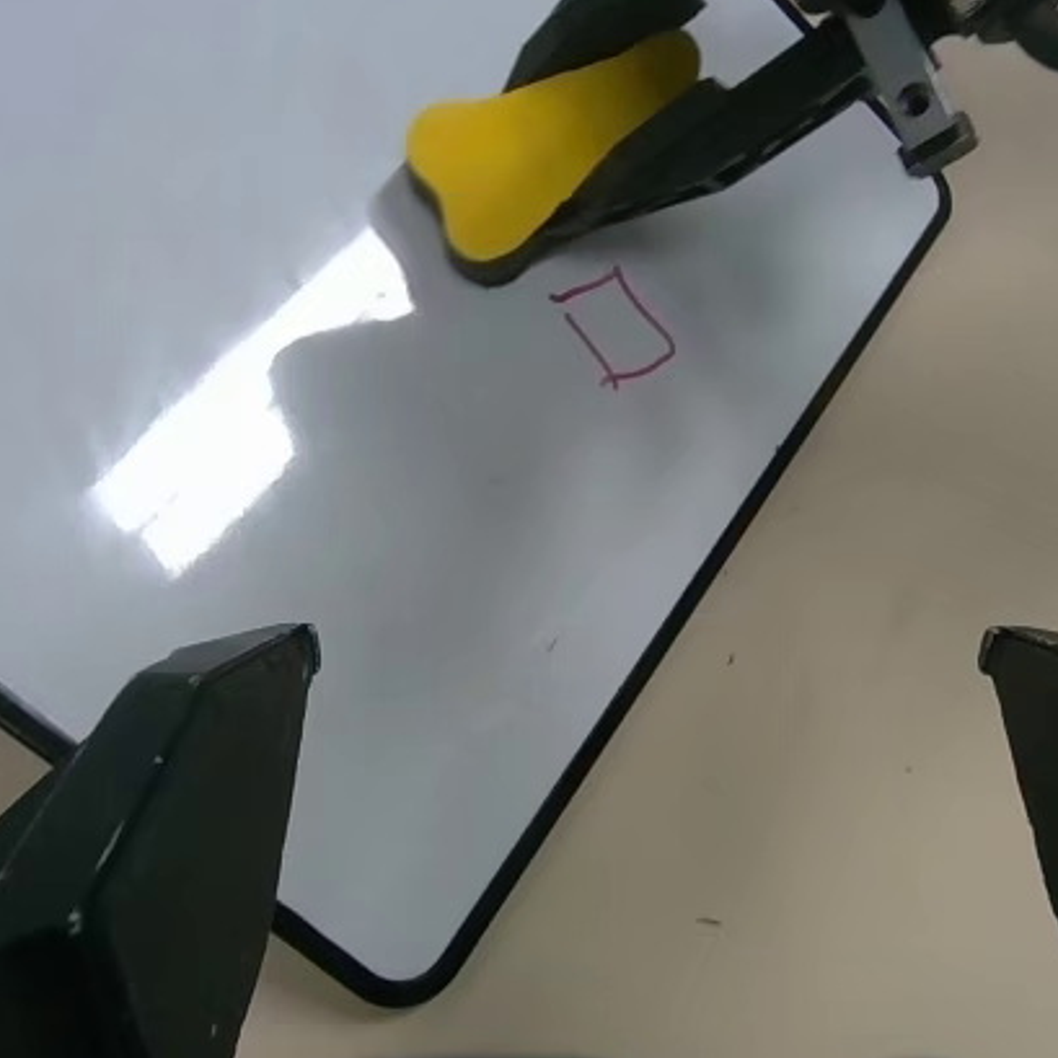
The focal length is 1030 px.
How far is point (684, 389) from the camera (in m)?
0.237
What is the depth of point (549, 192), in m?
0.204
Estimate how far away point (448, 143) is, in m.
0.208
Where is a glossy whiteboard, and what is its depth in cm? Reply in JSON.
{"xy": [133, 257], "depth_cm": 18.9}
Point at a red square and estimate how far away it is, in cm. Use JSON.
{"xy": [616, 327], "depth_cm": 23.2}
